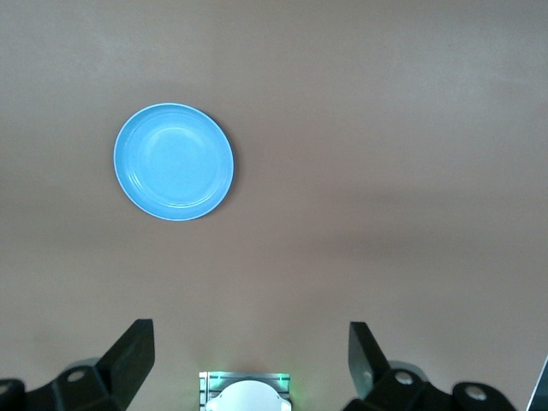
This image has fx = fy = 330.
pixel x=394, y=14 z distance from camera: 52.0 cm
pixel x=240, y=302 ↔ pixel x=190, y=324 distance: 11.2 cm
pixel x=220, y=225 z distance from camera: 60.8 cm
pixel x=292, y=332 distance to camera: 68.1 cm
